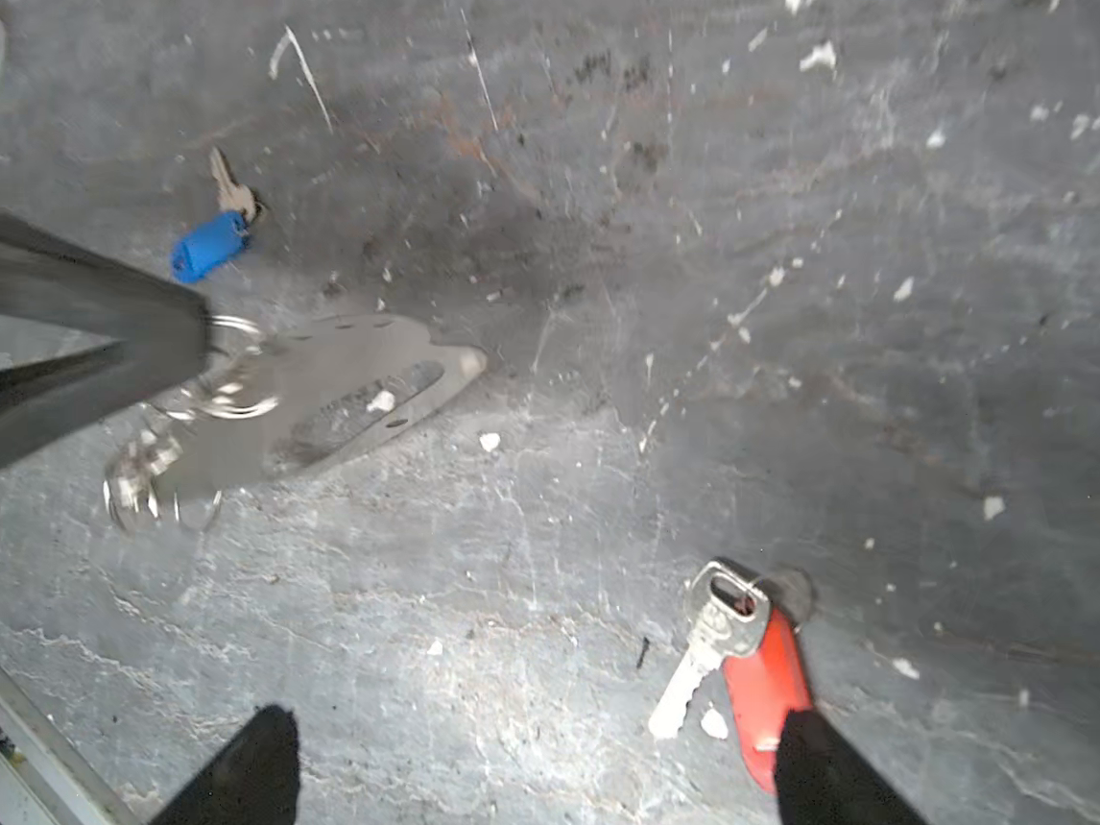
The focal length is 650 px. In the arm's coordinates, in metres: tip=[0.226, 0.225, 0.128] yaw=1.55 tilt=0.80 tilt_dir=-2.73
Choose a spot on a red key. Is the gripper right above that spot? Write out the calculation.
Red key: pixel (769, 690)
Going straight down, the gripper lands at: (684, 631)
Gap right in the picture ≈ 0.024 m
Gap up in the picture ≈ -0.013 m
Picture right, in the arm's axes = (cos(yaw), sin(yaw)) = (cos(1.55), sin(1.55)) = (0.021, 1.000)
Picture up, in the arm's axes = (-sin(yaw), cos(yaw)) = (-1.000, 0.021)
Move = gap right · picture right + gap up · picture up = 0.024 · (0.021, 1.000) + (-0.013) · (-1.000, 0.021) = (0.014, 0.024) m
Target = tip + move = (0.226, 0.225) + (0.014, 0.024) = (0.240, 0.249) m
Length of the move = √(0.014² + 0.024²) = 0.028 m
Lined up (within 0.02 m)? 0.028 ≥ 0.02, so no
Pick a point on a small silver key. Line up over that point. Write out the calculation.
Small silver key: pixel (730, 605)
Going straight down, the gripper lands at: (684, 631)
Gap right in the picture ≈ 0.015 m
Gap up in the picture ≈ 0.007 m
Picture right, in the arm's axes = (cos(yaw), sin(yaw)) = (cos(1.55), sin(1.55)) = (0.021, 1.000)
Picture up, in the arm's axes = (-sin(yaw), cos(yaw)) = (-1.000, 0.021)
Move = gap right · picture right + gap up · picture up = 0.015 · (0.021, 1.000) + 0.007 · (-1.000, 0.021) = (-0.007, 0.015) m
Target = tip + move = (0.226, 0.225) + (-0.007, 0.015) = (0.219, 0.240) m
Length of the move = √((-0.007)² + 0.015²) = 0.017 m
Lined up to begin with (within 0.02 m)? 0.017 < 0.02, so yes
